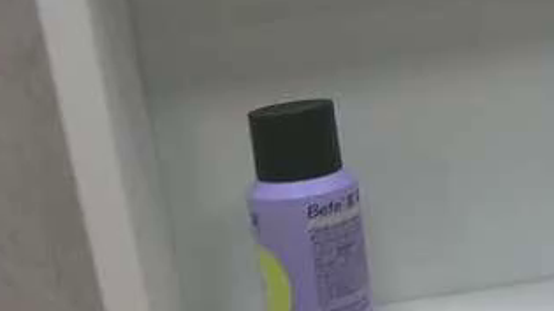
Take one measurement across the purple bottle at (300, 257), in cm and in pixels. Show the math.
Actual size ≈ 4.1 cm
Opposite edges: (261, 263), (365, 249)
Size in pixels = sqrt((365 - 261)^2 + (263 - 249)^2) = 105 px
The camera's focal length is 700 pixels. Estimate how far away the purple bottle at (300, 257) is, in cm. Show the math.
Distance from the camera = focal length * actual size / size in pixels = 700 * 4.1 / 105 = 27.3 cm
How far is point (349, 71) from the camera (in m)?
0.344
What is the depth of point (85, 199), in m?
0.256
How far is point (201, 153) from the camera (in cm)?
35.3
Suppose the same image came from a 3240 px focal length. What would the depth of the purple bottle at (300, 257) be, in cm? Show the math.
Distance from the camera = focal length * actual size / size in pixels = 3240 * 4.1 / 105 = 126.5 cm
